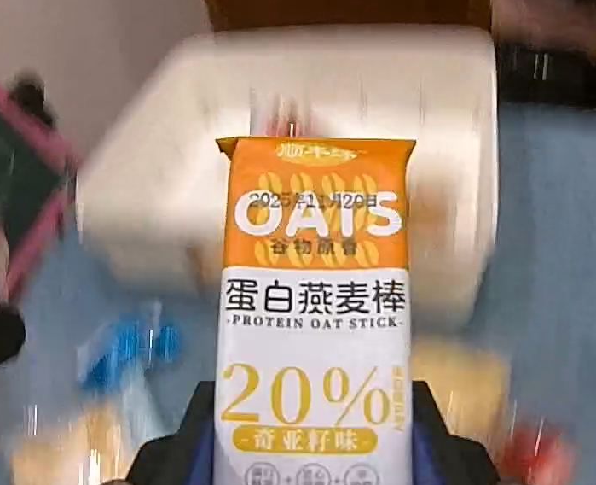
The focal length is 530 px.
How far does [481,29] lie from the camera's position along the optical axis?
4.664 ft

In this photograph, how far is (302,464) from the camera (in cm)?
9.5

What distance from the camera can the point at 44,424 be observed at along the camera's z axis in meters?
0.347

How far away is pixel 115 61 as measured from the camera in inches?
50.39

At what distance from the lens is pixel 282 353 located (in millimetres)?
105

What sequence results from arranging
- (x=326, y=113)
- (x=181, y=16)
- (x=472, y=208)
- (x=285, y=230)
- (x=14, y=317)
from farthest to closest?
(x=181, y=16)
(x=326, y=113)
(x=472, y=208)
(x=14, y=317)
(x=285, y=230)

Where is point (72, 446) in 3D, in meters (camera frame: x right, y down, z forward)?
(-0.150, 0.134, 0.305)

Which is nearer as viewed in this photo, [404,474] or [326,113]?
[404,474]

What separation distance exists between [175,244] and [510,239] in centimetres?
25.3

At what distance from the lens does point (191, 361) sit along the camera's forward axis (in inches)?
14.53

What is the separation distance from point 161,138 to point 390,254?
0.433 metres

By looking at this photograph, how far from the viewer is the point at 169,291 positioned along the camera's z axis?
417 millimetres

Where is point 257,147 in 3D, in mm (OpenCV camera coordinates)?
(-10, -23, 126)

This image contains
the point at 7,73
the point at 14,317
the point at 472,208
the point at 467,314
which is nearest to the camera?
the point at 14,317

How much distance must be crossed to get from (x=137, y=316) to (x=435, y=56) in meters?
0.347

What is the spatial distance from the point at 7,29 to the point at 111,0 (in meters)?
0.365

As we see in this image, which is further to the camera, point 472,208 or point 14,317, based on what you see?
point 472,208

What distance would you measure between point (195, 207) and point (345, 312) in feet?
1.275

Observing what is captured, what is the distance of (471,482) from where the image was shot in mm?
79

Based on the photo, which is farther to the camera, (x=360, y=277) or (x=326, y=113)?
(x=326, y=113)

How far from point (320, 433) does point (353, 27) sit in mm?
1659

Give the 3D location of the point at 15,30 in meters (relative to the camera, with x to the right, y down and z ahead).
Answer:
(-0.610, -0.461, 0.943)

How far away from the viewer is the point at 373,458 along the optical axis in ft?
0.313
